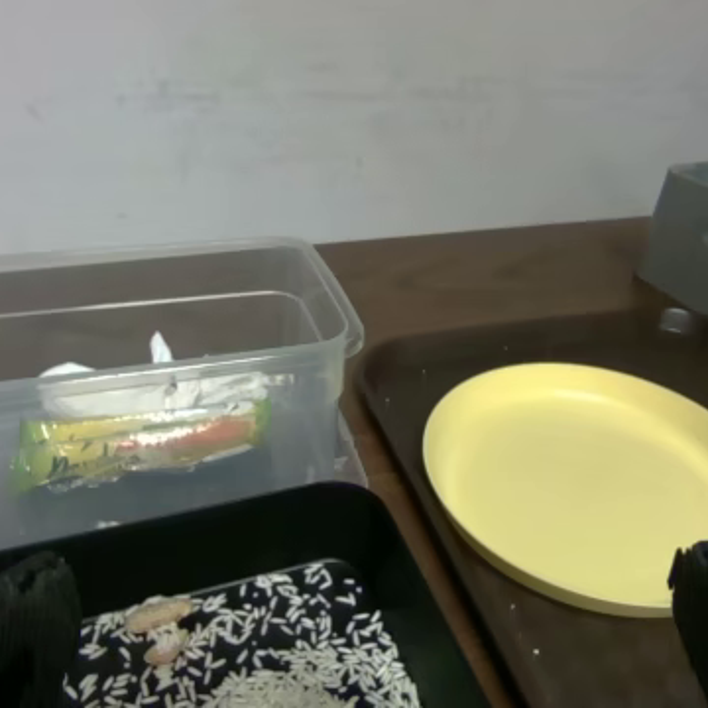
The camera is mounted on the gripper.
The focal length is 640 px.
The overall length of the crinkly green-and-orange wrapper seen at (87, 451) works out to 9.7 centimeters.
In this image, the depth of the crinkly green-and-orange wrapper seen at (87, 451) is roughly 25.9 centimeters.
